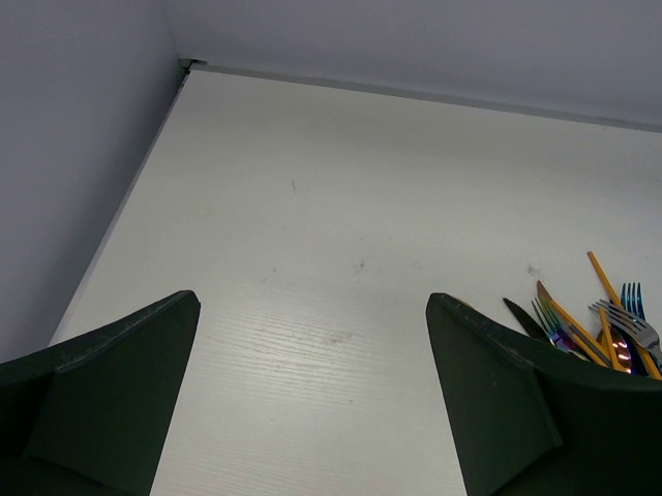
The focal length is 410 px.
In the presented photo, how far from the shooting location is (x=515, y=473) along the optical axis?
8.3cm

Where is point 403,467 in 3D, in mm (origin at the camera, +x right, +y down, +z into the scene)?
(67, 185, 348)

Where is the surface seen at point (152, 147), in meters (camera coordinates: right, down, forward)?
(-0.236, -0.145, 0.545)

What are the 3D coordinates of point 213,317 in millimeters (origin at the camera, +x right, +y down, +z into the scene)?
(-116, 65, 415)

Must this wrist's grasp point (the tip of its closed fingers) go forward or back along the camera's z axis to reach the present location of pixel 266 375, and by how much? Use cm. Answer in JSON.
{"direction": "forward", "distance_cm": 23.7}

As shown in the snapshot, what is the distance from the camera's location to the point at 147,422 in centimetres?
10.9

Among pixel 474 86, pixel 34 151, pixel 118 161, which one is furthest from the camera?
pixel 474 86

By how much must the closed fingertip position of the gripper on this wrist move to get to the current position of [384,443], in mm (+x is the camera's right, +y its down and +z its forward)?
(57, 152, 208)

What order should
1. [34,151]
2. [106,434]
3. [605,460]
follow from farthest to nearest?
[34,151] → [106,434] → [605,460]

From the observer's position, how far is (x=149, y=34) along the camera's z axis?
558 millimetres

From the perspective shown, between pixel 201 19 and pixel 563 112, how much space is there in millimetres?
559

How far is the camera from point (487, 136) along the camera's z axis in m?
0.556

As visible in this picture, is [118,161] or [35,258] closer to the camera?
[35,258]

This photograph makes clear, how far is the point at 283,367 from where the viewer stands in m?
0.391

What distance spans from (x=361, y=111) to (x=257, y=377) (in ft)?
1.288

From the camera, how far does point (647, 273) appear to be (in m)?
0.451

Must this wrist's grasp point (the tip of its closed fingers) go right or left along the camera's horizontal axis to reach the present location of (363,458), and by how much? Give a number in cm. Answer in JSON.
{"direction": "right", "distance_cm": 3.8}

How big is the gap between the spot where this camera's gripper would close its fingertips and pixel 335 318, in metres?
0.272

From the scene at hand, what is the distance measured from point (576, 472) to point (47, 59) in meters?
0.514

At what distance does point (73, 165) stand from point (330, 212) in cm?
29.9

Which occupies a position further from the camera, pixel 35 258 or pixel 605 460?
pixel 35 258

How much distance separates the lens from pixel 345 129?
557 millimetres

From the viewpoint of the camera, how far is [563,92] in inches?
23.18

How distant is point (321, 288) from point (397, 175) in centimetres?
18.8

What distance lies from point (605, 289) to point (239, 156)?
0.461 m

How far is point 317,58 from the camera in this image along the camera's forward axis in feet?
2.002
